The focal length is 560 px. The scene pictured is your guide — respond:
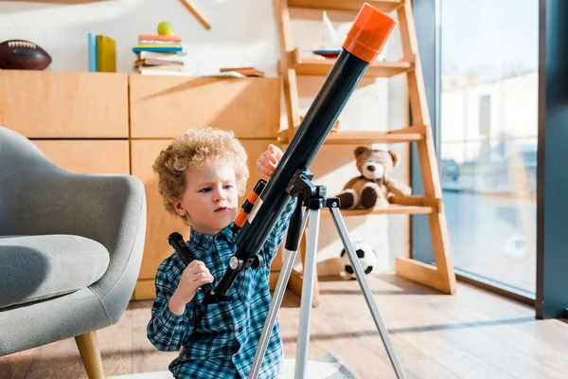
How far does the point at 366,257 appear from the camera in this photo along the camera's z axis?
2.68 meters

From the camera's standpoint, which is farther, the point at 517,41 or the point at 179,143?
the point at 517,41

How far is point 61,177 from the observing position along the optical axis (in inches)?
67.3

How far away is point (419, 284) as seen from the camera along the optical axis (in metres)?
2.66

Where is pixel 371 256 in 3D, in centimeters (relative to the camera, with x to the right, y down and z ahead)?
(42, 32, 270)

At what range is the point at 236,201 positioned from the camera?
1.12 metres

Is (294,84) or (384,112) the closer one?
(294,84)

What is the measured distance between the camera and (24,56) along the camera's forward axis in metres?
2.32

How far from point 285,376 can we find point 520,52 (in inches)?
64.4

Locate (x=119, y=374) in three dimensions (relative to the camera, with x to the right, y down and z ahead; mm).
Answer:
(-461, 519, 1575)

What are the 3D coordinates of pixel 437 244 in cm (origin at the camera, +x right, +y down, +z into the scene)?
(68, 25, 249)

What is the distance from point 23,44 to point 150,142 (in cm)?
65

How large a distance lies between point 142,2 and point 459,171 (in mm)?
1724

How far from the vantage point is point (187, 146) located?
1126 millimetres

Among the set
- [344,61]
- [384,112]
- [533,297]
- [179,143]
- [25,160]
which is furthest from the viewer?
[384,112]

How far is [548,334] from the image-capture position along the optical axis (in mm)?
1840

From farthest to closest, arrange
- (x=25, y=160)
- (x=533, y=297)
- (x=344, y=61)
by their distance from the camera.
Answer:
(x=533, y=297) > (x=25, y=160) > (x=344, y=61)

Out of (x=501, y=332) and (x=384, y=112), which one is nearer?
(x=501, y=332)

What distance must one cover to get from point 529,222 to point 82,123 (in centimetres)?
188

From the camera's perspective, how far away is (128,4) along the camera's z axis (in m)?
2.64

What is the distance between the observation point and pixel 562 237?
6.59ft

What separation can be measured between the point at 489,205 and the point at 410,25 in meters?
0.90

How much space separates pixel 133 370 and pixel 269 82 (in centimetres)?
140
